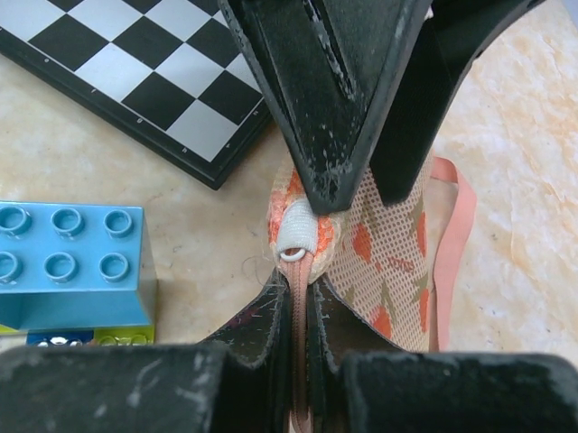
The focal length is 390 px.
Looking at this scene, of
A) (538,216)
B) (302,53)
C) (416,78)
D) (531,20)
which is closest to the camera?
(302,53)

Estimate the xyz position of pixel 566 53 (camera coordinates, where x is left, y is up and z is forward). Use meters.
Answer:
(-0.343, 0.201, 0.458)

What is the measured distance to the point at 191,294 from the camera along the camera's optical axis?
252 mm

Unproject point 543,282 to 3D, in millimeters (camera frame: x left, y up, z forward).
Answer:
(-221, -58, 324)

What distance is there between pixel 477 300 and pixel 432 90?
19.8cm

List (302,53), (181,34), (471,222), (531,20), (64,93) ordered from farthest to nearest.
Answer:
1. (531,20)
2. (471,222)
3. (181,34)
4. (64,93)
5. (302,53)

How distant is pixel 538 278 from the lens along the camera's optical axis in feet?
1.065

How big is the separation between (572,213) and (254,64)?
0.381m

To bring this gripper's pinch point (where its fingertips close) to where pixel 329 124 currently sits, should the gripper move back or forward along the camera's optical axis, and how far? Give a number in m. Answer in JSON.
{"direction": "back", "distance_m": 0.034}

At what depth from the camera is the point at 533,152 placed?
0.380m

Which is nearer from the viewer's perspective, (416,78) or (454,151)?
(416,78)

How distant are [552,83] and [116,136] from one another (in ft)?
1.506

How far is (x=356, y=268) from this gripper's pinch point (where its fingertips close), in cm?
5.2

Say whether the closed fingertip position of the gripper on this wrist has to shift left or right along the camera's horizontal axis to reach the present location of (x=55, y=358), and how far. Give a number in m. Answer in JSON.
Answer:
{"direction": "left", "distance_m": 0.025}

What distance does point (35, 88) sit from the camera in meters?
0.276

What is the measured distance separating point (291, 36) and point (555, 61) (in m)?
0.479

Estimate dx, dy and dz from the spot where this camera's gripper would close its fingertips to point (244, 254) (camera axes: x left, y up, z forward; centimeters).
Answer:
(3.5, -0.5, 12.1)

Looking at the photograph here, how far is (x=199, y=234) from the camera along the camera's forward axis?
0.267 m

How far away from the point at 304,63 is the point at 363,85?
0.020m

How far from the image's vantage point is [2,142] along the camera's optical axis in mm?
258

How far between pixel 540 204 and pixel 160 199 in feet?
1.109

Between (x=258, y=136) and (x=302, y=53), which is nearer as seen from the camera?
(x=302, y=53)

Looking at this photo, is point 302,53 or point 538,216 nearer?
point 302,53

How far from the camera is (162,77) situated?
0.918 ft

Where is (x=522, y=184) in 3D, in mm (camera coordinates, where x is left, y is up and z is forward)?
(-224, 31, 360)

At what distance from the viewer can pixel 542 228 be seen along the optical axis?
34.7 centimetres

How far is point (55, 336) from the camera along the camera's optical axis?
8.28 inches
